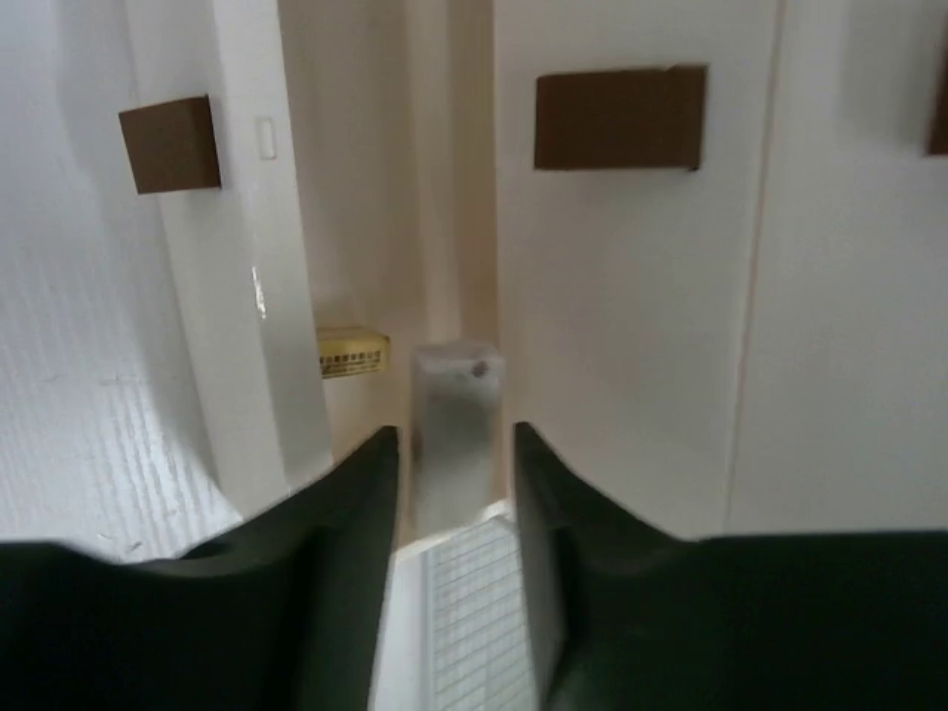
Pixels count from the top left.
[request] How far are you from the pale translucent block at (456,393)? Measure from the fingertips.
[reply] 14 millimeters.
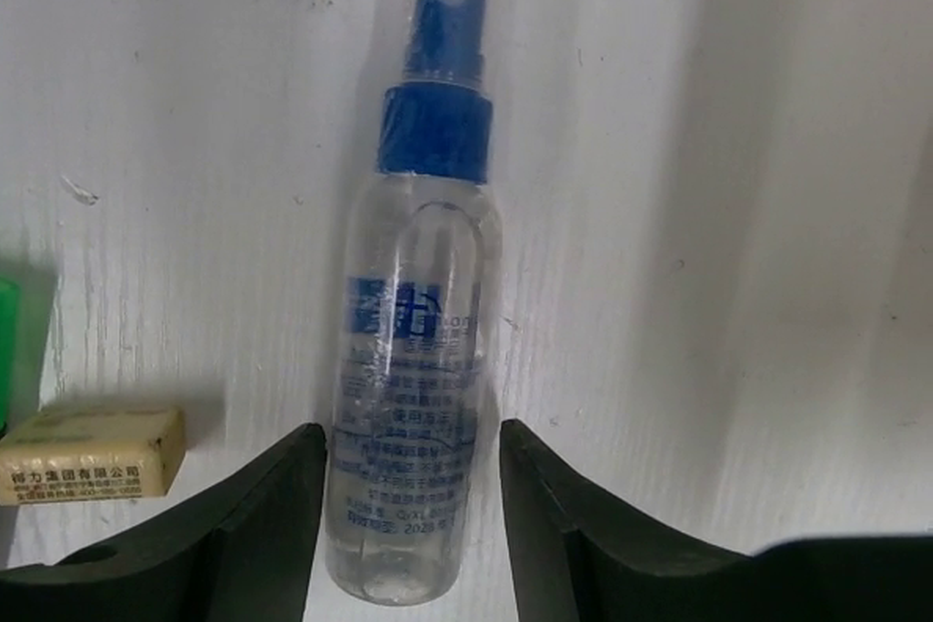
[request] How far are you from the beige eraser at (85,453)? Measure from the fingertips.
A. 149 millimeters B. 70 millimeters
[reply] B
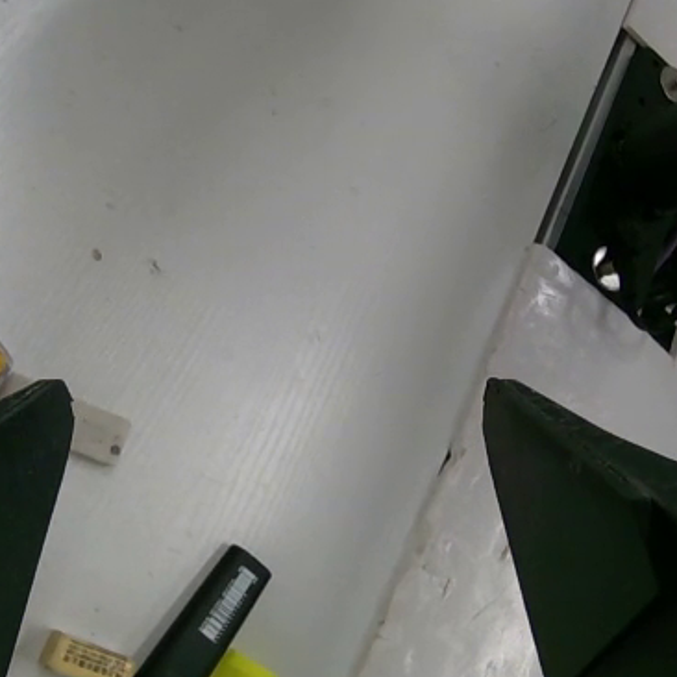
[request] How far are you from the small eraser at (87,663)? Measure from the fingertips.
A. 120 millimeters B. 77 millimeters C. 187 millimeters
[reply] C
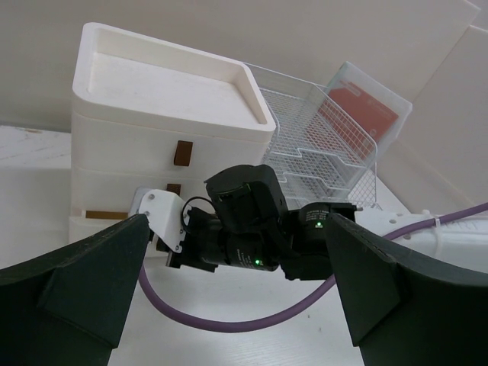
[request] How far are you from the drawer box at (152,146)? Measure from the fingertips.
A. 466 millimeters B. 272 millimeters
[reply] B
